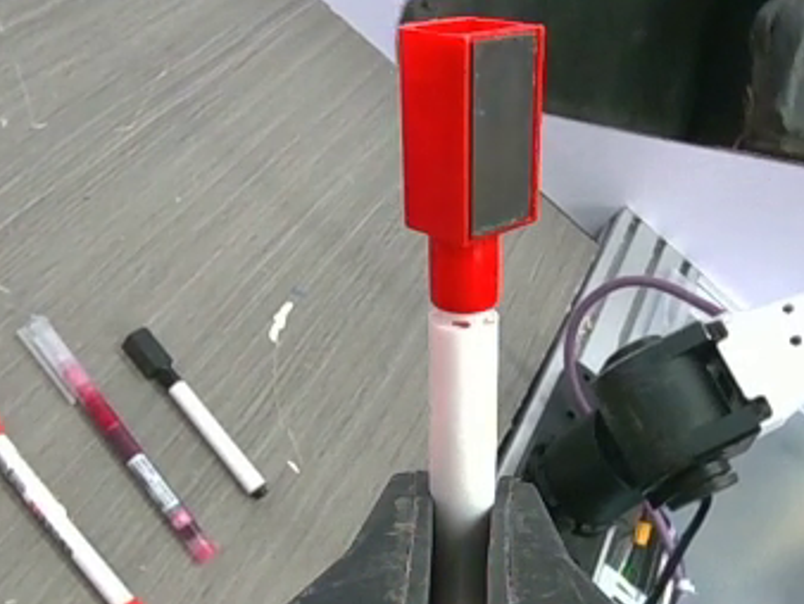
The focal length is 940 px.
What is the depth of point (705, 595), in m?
0.621
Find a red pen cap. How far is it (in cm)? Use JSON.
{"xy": [469, 72], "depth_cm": 9.8}
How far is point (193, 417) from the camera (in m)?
0.466
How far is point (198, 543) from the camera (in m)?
0.436
